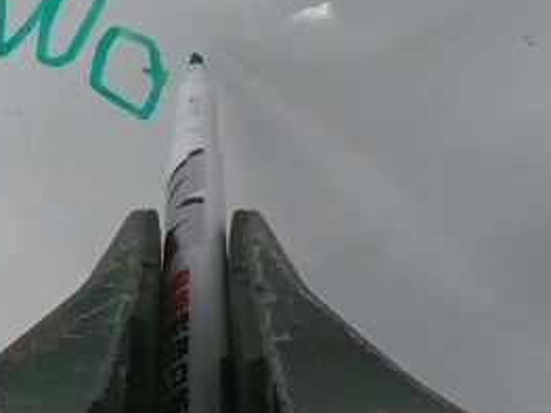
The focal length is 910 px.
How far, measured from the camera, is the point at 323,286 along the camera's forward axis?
0.21 m

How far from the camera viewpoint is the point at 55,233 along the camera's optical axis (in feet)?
0.80

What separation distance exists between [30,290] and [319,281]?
9.1cm

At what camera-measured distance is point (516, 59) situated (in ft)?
0.59

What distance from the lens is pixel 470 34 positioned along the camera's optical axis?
0.586ft

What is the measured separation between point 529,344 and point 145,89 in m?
0.10

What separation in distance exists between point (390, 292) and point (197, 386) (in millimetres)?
115

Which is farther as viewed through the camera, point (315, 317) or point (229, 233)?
point (229, 233)

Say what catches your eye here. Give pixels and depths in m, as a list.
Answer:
- white marker [187,166]: 0.153 m

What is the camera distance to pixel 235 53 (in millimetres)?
196

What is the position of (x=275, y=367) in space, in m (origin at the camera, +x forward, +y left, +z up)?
(0.084, 0.000, -0.014)

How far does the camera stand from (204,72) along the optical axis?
193 millimetres

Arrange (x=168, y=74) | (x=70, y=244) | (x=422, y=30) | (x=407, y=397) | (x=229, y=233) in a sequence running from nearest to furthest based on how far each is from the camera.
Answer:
(x=407, y=397) → (x=229, y=233) → (x=422, y=30) → (x=168, y=74) → (x=70, y=244)

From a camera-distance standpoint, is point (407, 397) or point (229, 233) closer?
point (407, 397)

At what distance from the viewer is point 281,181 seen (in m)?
0.21

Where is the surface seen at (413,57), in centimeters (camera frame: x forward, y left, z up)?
(18.4, -2.8, 3.0)

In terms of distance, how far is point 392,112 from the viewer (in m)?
0.19
